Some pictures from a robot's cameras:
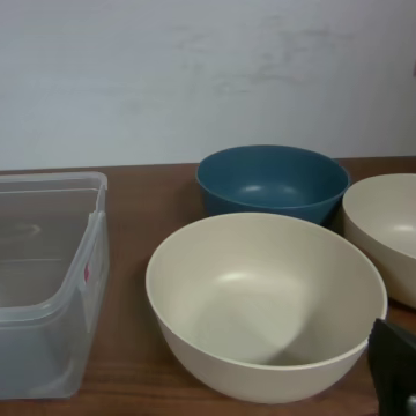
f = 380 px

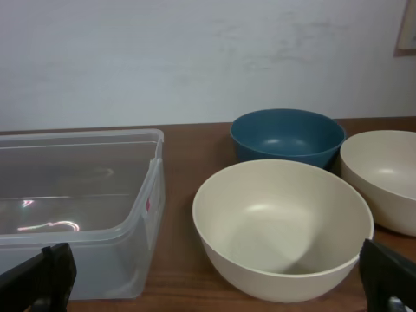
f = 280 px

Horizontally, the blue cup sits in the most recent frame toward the right.
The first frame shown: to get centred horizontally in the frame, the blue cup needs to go left.
